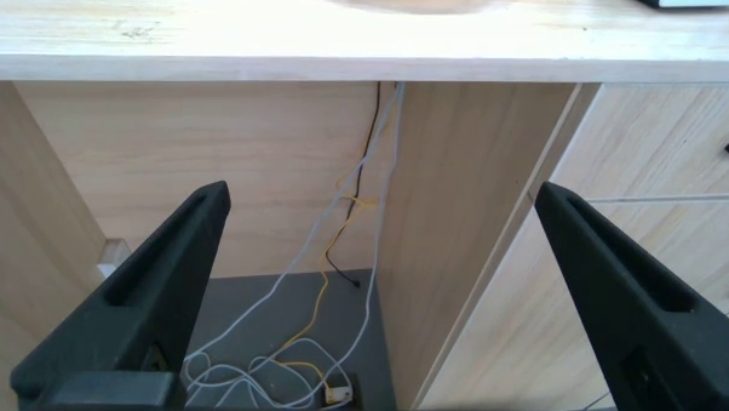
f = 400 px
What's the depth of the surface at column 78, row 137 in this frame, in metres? about 0.795 m
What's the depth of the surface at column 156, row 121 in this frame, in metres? about 0.791 m
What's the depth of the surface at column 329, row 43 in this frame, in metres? about 0.272 m
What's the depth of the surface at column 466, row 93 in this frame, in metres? about 0.526 m
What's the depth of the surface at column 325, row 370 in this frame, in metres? about 1.047 m
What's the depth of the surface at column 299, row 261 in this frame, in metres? about 1.179 m
